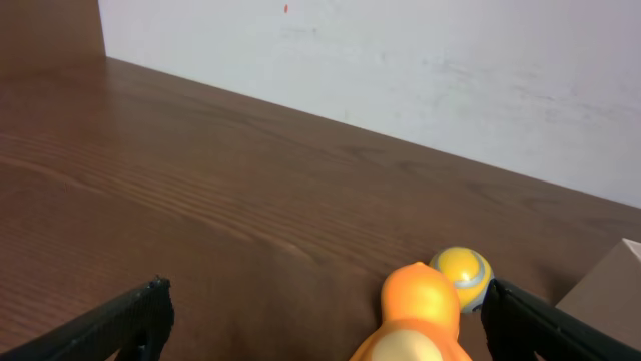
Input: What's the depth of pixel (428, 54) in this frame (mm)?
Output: 525 millimetres
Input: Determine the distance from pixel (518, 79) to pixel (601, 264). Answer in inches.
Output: 13.2 inches
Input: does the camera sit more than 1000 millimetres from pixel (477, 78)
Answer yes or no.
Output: no
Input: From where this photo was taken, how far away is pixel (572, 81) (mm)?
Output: 500 millimetres
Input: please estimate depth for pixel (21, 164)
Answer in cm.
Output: 34.9 centimetres
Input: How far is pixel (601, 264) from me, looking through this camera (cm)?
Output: 28.6 centimetres
